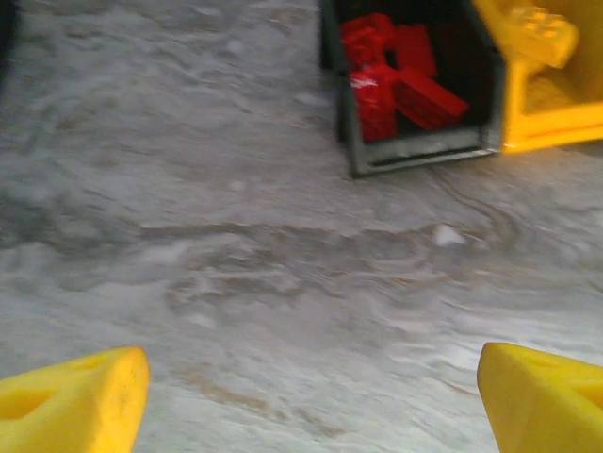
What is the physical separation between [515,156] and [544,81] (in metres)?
0.074

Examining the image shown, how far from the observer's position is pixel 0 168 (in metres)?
0.339

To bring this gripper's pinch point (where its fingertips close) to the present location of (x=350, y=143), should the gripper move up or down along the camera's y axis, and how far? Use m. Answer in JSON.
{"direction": "up", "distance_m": 0.097}

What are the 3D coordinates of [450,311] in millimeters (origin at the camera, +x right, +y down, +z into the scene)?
(106, 62, 271)

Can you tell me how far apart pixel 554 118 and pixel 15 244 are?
0.446m

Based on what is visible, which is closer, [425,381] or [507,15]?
[425,381]

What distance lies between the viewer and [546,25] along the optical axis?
307 millimetres

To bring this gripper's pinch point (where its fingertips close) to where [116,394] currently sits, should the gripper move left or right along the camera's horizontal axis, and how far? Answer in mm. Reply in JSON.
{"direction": "left", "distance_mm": 43}

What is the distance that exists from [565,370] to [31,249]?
0.364 meters

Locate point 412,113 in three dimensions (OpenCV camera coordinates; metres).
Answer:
(0.095, -0.101, 0.330)

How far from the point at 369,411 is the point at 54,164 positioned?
13.49 inches

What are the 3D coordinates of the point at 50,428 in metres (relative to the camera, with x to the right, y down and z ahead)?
(-0.042, 0.033, 0.061)

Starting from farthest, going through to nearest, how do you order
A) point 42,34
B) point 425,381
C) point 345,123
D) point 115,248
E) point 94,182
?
1. point 42,34
2. point 94,182
3. point 115,248
4. point 345,123
5. point 425,381

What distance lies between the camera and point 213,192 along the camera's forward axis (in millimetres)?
320

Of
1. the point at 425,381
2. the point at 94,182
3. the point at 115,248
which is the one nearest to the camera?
the point at 425,381

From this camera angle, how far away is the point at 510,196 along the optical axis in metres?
0.307

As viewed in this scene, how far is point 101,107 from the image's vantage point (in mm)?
365

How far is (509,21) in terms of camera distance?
32.4cm

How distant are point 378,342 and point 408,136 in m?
0.152

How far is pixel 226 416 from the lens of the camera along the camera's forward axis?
0.814ft

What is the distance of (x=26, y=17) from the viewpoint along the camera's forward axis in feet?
1.393

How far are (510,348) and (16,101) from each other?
0.473 meters

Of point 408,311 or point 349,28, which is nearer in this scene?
point 408,311

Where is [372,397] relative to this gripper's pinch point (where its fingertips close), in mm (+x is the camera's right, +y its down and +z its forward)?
(44, 81, 156)

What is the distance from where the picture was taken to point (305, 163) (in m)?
0.328

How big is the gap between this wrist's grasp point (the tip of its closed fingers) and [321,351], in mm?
179

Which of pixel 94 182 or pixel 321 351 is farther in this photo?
pixel 94 182
